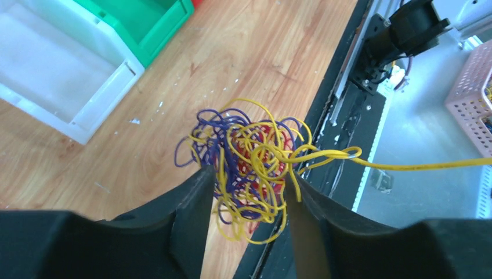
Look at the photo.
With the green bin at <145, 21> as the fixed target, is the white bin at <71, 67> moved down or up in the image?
up
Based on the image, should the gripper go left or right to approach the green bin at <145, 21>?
left
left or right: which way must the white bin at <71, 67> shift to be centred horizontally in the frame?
right
